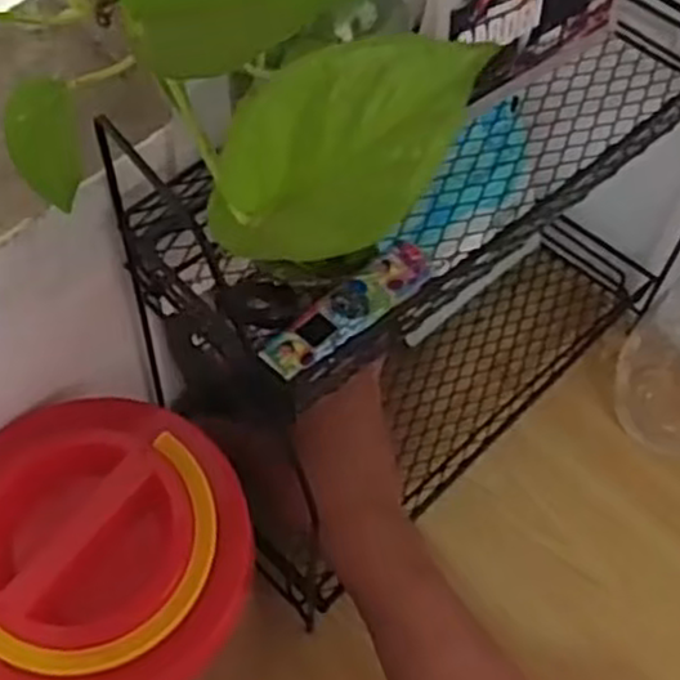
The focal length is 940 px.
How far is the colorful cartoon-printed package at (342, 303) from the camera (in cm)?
39.8
